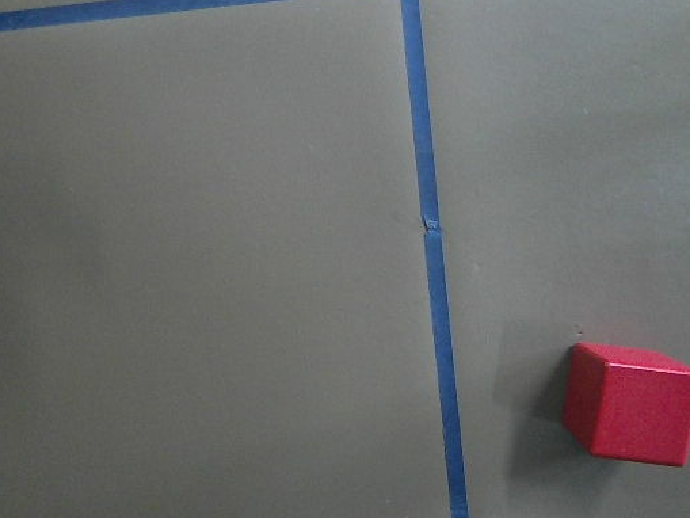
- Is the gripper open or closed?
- Can't tell; no gripper is visible.
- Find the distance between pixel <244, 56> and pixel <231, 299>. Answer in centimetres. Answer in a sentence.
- I get 13 centimeters.
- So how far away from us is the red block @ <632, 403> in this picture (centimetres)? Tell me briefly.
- Close to 30 centimeters.
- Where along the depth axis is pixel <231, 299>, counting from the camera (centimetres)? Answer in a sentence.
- The depth is 35 centimeters.
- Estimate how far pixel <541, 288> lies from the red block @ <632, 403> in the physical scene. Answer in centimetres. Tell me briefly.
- approx 8 centimeters
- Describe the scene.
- A plain grey surface is marked with strips of blue tape. A solid-coloured block sits near the lower right, casting soft shadows to its left.
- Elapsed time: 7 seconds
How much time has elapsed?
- 7 seconds have elapsed.
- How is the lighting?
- Rather dim, with soft shadows.
